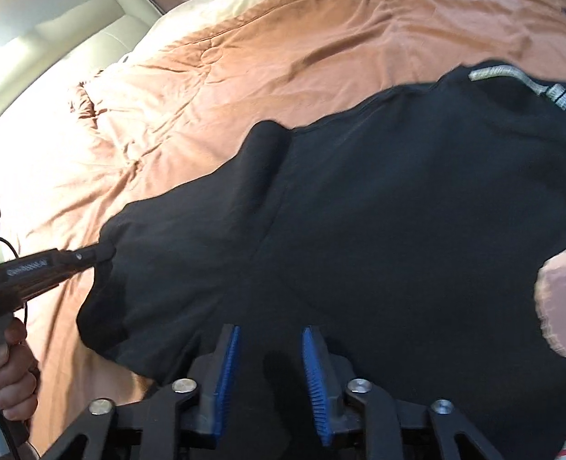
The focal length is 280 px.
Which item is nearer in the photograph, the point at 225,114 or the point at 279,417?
the point at 279,417

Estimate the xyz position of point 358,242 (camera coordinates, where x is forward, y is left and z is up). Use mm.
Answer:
(155, -40, -6)

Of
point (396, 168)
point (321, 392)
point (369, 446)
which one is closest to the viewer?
point (369, 446)

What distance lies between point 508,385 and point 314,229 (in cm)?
13.2

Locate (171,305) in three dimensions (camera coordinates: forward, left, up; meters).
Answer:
(0.179, 0.073, -0.048)

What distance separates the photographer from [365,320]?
0.13 m

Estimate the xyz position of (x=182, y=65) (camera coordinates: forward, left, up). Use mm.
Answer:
(572, 222, 381)

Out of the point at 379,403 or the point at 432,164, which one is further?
the point at 432,164

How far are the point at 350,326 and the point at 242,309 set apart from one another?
6.3 cm

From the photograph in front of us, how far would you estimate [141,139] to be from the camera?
0.48m

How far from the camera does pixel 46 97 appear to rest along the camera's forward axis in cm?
68.0

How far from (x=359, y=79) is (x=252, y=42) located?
332 mm

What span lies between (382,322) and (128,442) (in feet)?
0.39

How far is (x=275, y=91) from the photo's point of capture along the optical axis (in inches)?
13.89

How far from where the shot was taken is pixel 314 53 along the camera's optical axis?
0.37m

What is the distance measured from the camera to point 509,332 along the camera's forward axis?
0.328ft

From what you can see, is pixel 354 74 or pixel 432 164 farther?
pixel 354 74

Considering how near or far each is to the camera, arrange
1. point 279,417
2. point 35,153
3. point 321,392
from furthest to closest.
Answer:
1. point 35,153
2. point 279,417
3. point 321,392

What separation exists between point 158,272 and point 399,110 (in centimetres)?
21.7

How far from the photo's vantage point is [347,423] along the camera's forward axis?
6.4 centimetres

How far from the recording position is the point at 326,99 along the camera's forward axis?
11.46 inches

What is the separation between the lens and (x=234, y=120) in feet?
1.17

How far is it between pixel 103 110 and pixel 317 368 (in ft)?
2.31
